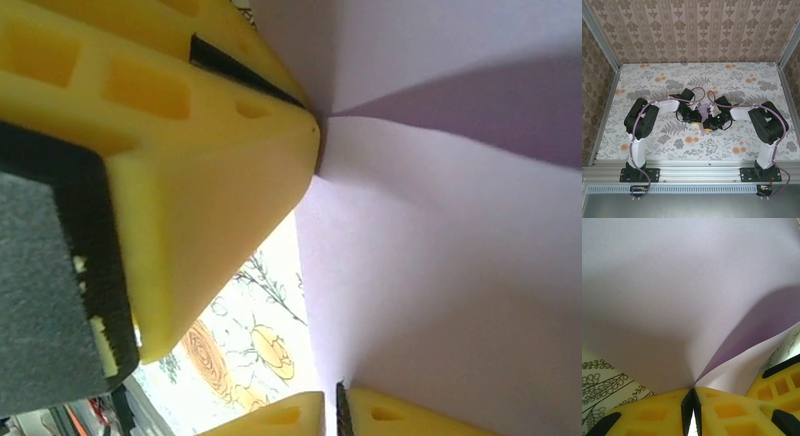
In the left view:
[request] Could you tell me how far apart the sheet at pixel x=531, y=234 and pixel x=338, y=27 really are?
[reply] My estimate is 38 millimeters.
[request] Could you tell me how far apart pixel x=243, y=422 and pixel x=246, y=69 really are?
[reply] My estimate is 53 millimeters.
[request] Could you tell me how far apart pixel x=392, y=129 and pixel x=317, y=434 really are?
[reply] My estimate is 45 millimeters.
[request] Could you tell me how far apart pixel x=280, y=12 and pixel x=349, y=318 really are?
[reply] My estimate is 54 millimeters.
[request] Along the viewing direction, how far away is the sheet at pixel x=531, y=234?
[reply] 57 millimeters from the camera.
[request] How far away does pixel x=349, y=318 sit from the point where this was shot?
[reply] 93 millimeters from the camera.
[request] Depth to pixel x=246, y=69, please.
[reply] The depth is 75 millimeters.
